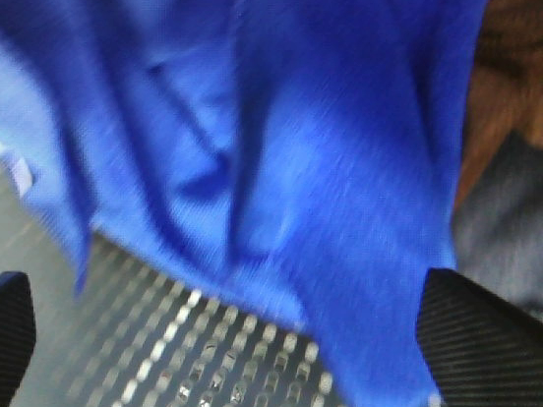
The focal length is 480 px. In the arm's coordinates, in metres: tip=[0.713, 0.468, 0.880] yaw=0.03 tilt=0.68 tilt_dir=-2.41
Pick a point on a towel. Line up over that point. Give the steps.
Towel: pixel (307, 160)
Spot straight below the gripper: (323, 166)
Offset right in the image ≈ -0.006 m
Offset up in the image ≈ -0.001 m
Image right, in the arm's axes = (cos(yaw), sin(yaw)) = (cos(0.03), sin(0.03)) = (1.000, 0.030)
Image up, in the arm's axes = (-sin(yaw), cos(yaw)) = (-0.030, 1.000)
Move = offset right · image right + offset up · image up = -0.006 · (1.000, 0.030) + (-0.001) · (-0.030, 1.000) = (-0.006, -0.001) m
Goal = tip + move = (0.713, 0.468) + (-0.006, -0.001) = (0.707, 0.467) m
Length of the move = √((-0.006)² + (-0.001)²) = 0.006 m
Lined up to begin with (within 0.02 m)? 0.006 < 0.02, so yes
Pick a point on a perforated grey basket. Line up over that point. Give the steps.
Perforated grey basket: pixel (210, 376)
Spot straight below the gripper: (323, 166)
Offset right in the image ≈ -0.019 m
Offset up in the image ≈ -0.109 m
Image right, in the arm's axes = (cos(yaw), sin(yaw)) = (cos(0.03), sin(0.03)) = (1.000, 0.030)
Image up, in the arm's axes = (-sin(yaw), cos(yaw)) = (-0.030, 1.000)
Move = offset right · image right + offset up · image up = -0.019 · (1.000, 0.030) + (-0.109) · (-0.030, 1.000) = (-0.016, -0.110) m
Goal = tip + move = (0.713, 0.468) + (-0.016, -0.110) = (0.697, 0.358) m
Length of the move = √((-0.016)² + (-0.110)²) = 0.111 m
Lined up to begin with (within 0.02 m)? 0.111 ≥ 0.02, so no
